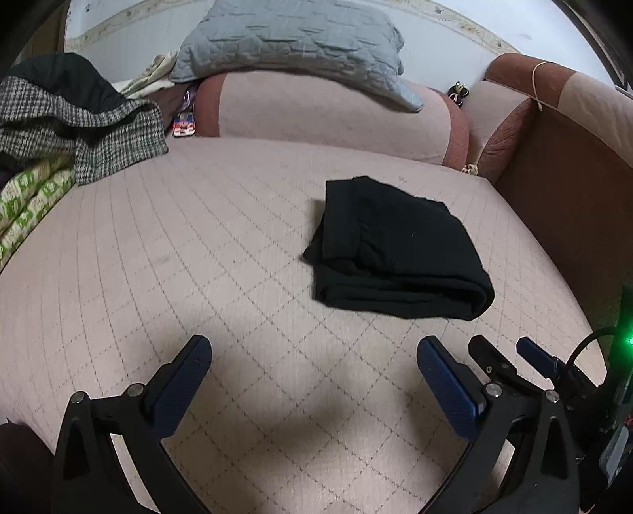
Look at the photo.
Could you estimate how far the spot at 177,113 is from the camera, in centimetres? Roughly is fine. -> Approximately 50 centimetres.
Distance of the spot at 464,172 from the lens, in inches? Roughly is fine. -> Depth: 24 inches.
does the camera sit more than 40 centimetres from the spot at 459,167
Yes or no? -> Yes
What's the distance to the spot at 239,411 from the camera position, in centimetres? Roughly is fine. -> The camera is 15 centimetres from the spot at 239,411.
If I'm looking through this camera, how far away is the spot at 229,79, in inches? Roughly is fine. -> Looks like 19 inches.
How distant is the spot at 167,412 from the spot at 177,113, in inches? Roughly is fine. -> Straight line: 28 inches.
